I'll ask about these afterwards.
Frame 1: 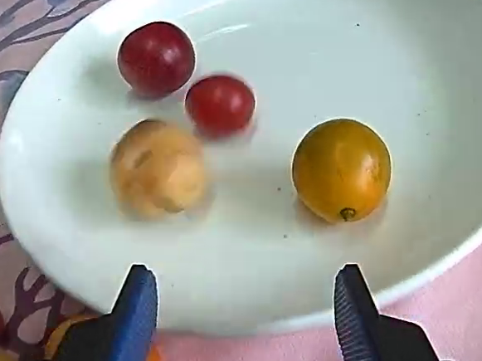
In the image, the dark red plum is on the left.
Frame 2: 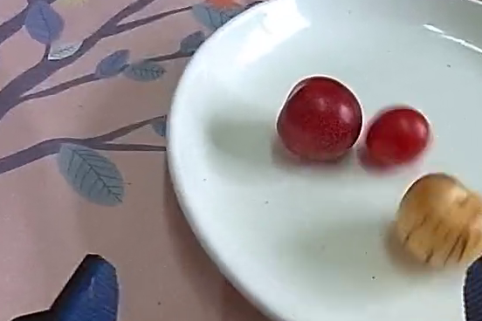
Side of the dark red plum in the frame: right.
